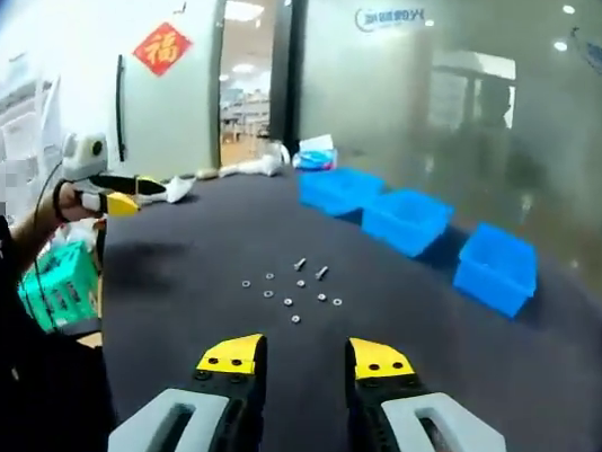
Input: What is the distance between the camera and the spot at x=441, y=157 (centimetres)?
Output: roughly 50.8 centimetres
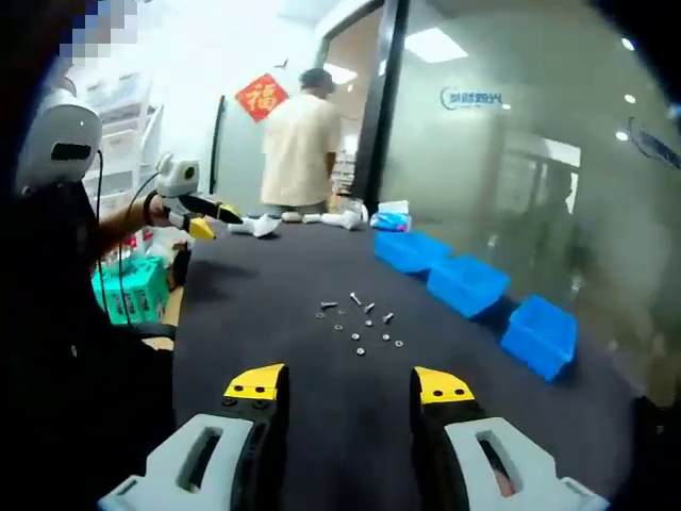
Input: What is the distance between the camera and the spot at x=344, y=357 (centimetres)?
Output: roughly 23.1 centimetres
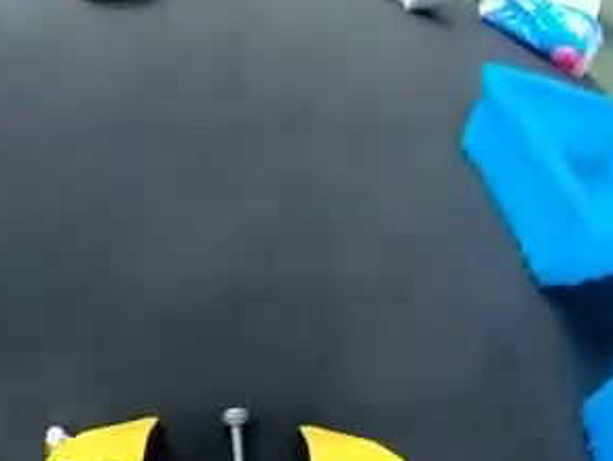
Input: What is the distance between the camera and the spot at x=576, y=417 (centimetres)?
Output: roughly 16.1 centimetres
